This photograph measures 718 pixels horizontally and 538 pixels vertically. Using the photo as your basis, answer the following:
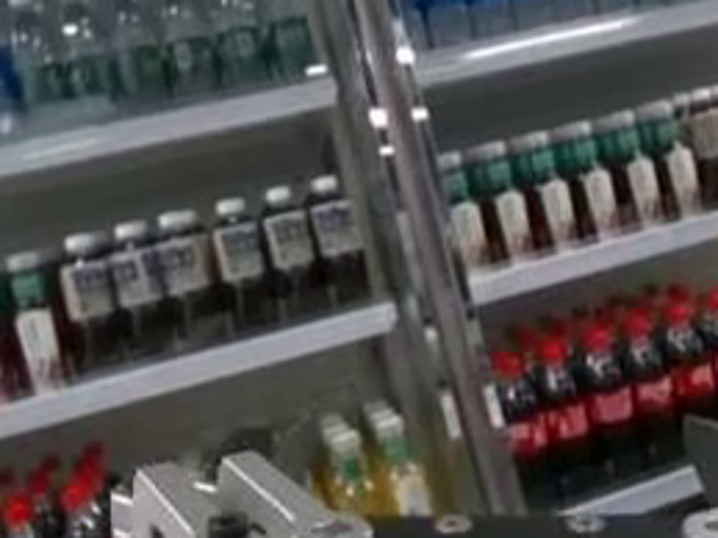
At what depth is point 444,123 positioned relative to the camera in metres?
1.661

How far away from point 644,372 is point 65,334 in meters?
0.833

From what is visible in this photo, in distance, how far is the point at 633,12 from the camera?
56.95 inches

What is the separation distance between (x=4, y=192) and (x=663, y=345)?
3.418 feet

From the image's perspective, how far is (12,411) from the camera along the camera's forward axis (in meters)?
1.229

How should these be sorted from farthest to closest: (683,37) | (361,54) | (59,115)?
(683,37), (59,115), (361,54)

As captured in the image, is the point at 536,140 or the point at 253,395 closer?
the point at 536,140

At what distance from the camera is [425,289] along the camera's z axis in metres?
1.217

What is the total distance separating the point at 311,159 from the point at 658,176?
1.930 ft

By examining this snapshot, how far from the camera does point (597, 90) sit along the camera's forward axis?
1.699 m

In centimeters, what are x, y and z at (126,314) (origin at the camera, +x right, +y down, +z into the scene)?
(-31.6, 6.1, 129.5)

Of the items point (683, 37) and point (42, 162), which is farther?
point (683, 37)

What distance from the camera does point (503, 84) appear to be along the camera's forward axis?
159.5 centimetres

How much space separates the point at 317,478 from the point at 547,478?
0.334 meters

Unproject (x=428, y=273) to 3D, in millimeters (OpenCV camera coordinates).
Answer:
(94, 4, 1211)

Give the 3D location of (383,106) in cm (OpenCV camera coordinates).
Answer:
(3.5, -21.7, 121.5)

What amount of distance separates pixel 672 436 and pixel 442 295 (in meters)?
0.452

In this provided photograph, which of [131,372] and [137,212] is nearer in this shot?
[131,372]

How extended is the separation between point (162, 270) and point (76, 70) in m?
0.309

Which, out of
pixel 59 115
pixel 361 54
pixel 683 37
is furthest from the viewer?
pixel 683 37

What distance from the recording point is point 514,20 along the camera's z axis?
4.720 feet

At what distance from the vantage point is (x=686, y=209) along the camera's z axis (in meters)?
1.403

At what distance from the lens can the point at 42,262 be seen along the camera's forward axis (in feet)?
4.225
